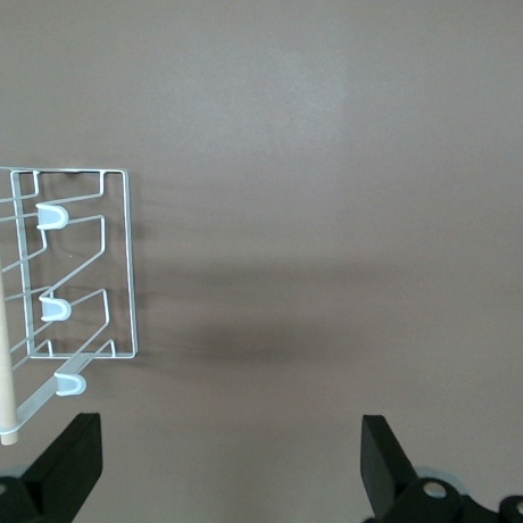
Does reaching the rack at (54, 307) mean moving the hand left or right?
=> My answer: left.
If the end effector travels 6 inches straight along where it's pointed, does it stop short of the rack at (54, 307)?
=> yes
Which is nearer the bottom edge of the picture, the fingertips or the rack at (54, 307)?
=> The fingertips are nearer the bottom of the picture than the rack at (54, 307).
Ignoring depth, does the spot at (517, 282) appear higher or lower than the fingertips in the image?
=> In the image, the spot at (517, 282) appears higher than the fingertips.
